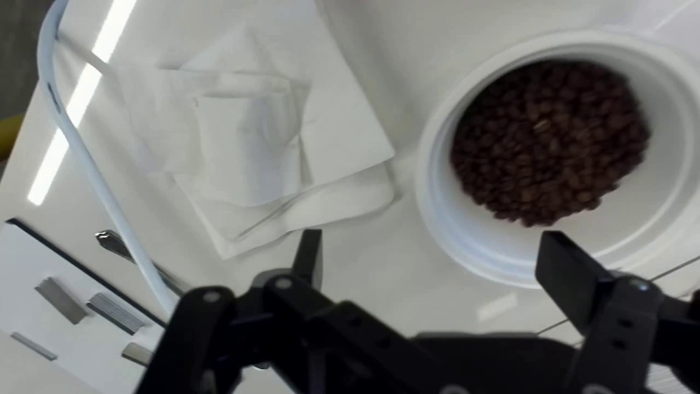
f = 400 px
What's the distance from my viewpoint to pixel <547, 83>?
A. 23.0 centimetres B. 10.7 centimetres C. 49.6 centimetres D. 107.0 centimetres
A
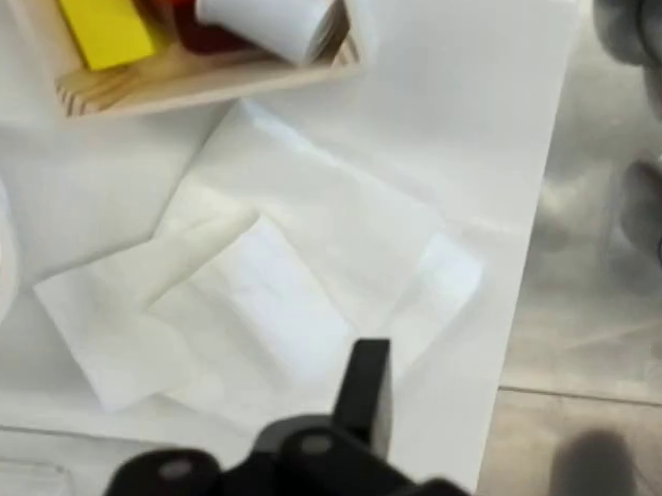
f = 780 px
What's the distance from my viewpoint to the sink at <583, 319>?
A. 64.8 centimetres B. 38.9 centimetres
A
